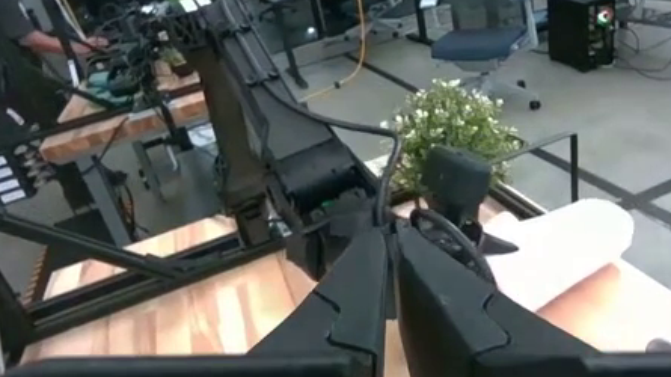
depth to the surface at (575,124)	122.8in
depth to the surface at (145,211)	111.6in
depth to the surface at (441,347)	2.7in
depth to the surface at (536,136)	122.0in
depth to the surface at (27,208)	74.7in
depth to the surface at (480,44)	126.5in
